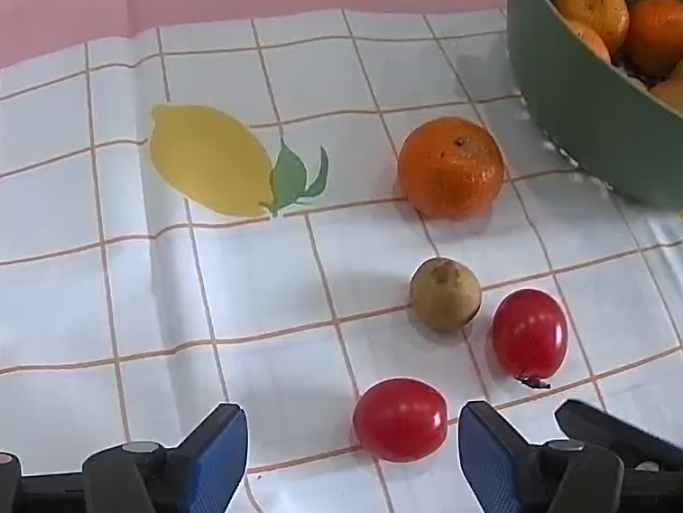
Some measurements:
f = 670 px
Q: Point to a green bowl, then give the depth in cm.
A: (619, 142), 26.8 centimeters
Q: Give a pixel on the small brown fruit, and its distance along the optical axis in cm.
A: (443, 293), 25.0 centimeters
